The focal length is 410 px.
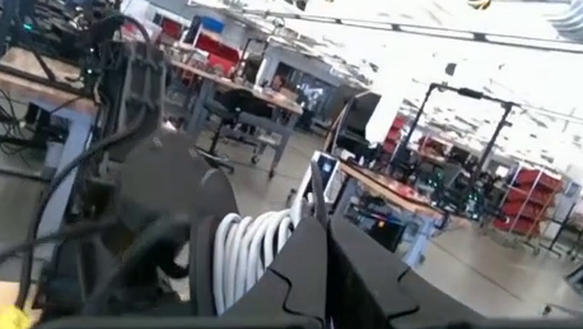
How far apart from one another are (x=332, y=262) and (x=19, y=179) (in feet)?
10.411

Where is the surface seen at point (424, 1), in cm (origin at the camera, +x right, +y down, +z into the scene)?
(167.3, -204.7, 518.2)

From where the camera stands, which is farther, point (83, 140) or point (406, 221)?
point (406, 221)

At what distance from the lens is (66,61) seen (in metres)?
2.264

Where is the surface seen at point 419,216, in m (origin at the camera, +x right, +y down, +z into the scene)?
(1.087, 0.438, 3.513)

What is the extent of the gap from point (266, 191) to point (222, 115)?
113.6cm

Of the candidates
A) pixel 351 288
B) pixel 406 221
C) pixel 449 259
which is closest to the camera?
pixel 351 288

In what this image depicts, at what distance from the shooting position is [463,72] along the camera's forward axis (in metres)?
5.260

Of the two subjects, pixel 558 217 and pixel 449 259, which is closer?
pixel 449 259

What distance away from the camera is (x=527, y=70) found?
5.128 meters

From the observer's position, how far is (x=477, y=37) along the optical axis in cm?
484.7

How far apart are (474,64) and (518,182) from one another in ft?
5.537

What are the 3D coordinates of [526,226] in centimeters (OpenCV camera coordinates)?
(314.8, 82.6, 553.0)

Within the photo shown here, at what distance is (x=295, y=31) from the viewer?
563.4 centimetres

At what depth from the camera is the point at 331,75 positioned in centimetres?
553.2

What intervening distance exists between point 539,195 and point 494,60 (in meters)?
1.895

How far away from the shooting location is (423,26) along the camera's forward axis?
5.172 m

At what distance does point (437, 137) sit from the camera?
5105 mm

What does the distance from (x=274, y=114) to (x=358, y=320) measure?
5240mm

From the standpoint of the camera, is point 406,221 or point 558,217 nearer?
point 406,221

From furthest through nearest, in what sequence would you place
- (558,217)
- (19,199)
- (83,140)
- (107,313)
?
1. (558,217)
2. (19,199)
3. (83,140)
4. (107,313)

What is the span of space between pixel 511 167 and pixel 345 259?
6.095m

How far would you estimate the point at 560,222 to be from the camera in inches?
213.39
